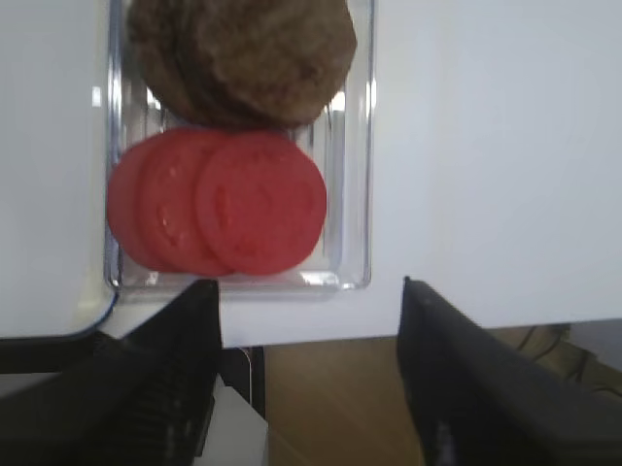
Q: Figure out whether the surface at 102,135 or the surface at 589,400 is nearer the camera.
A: the surface at 589,400
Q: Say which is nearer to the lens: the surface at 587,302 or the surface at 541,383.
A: the surface at 541,383
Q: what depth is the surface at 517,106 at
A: roughly 30.6 centimeters
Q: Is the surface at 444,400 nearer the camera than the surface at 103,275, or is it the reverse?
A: the surface at 444,400
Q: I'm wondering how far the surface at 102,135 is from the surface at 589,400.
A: roughly 27.2 centimeters
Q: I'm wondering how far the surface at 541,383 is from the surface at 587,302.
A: roughly 28.5 centimeters
